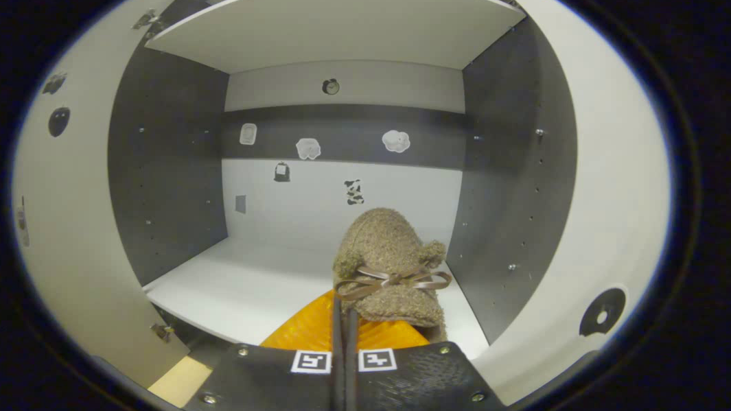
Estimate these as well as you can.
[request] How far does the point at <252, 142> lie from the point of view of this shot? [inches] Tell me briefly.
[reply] About 15.1 inches from the camera.
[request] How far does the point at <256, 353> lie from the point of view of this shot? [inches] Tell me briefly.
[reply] About 2.3 inches from the camera.
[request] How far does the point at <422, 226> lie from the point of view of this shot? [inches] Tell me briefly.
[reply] About 16.6 inches from the camera.
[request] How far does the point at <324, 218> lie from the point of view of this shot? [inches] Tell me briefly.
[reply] About 16.7 inches from the camera.
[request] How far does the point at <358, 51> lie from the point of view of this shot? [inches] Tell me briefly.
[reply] About 11.8 inches from the camera.
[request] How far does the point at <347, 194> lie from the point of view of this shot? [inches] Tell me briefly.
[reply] About 16.1 inches from the camera.
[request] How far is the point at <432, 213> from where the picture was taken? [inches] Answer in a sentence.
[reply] I'd say 16.3 inches.
